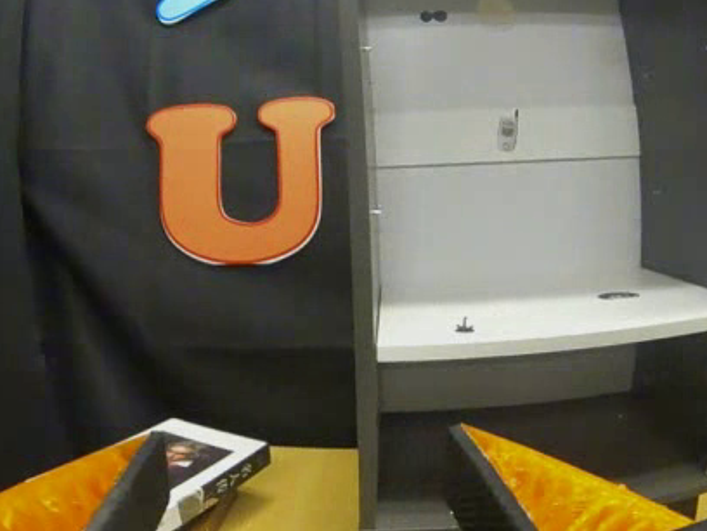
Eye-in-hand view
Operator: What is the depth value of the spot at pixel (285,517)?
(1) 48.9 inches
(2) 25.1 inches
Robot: 2
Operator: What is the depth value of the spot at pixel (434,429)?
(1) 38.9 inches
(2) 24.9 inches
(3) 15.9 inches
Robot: 2
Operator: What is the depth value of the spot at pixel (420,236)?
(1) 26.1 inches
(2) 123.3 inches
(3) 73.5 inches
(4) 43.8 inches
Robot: 1
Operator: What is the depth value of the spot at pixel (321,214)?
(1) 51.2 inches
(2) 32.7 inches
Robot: 2
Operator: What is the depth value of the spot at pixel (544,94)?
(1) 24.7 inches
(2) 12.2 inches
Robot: 1
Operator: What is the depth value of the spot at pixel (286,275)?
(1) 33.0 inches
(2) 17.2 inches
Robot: 1
